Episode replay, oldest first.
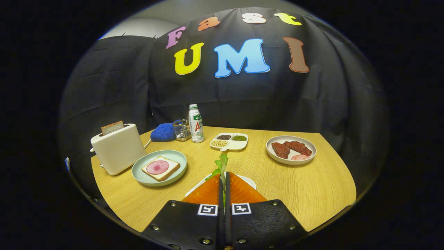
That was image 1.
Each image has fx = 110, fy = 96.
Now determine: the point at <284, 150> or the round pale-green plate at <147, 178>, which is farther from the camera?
the point at <284, 150>

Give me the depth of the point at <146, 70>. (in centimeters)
approx. 88.0 centimeters

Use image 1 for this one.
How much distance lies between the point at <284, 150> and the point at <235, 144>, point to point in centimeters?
approx. 20.4 centimeters

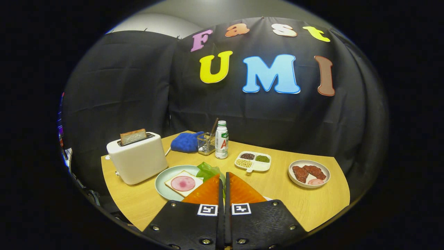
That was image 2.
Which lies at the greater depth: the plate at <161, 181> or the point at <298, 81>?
the point at <298, 81>

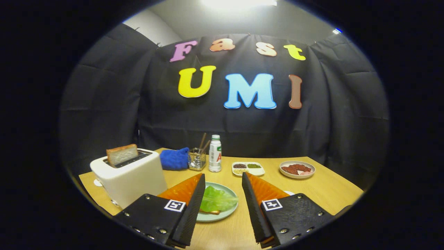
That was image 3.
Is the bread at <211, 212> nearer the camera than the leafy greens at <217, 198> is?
yes

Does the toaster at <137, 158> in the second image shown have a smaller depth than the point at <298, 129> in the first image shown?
yes

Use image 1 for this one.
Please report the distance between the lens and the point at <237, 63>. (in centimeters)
approx. 57.7 centimeters

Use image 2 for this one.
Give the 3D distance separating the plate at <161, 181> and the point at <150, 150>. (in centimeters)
approx. 12.9 centimeters

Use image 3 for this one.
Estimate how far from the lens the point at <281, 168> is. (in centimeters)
approx. 50.6 centimeters

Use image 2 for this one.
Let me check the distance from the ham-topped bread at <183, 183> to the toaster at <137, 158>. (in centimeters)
approx. 17.9 centimeters

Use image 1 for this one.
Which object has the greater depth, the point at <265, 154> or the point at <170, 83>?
the point at <170, 83>

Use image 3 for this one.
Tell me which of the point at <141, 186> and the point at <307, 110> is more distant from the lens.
the point at <307, 110>

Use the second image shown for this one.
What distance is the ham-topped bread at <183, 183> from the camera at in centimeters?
approx. 31.4 centimeters

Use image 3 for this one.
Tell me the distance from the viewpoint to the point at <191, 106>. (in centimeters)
approx. 79.0 centimeters

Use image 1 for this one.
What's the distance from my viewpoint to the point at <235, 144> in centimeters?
approx. 47.7 centimeters

